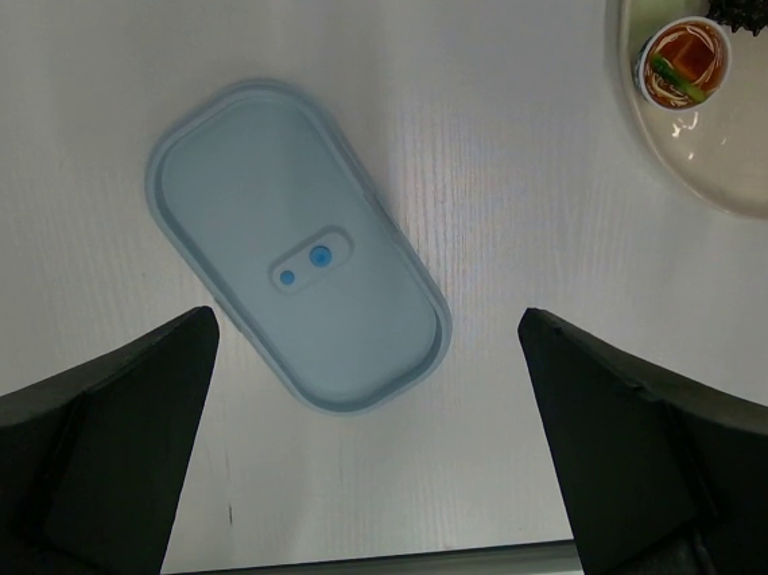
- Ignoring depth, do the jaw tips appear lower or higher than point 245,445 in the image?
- Higher.
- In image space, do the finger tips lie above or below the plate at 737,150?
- Below.
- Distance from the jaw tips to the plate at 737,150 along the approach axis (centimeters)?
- About 14.4 centimeters.
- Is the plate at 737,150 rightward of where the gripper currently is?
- Yes.
